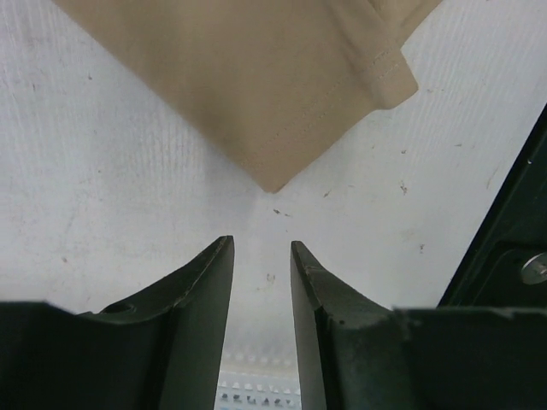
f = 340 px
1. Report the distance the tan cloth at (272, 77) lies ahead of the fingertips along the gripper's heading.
7 cm
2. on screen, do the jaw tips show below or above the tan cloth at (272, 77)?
below
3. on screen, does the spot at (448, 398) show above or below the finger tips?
below
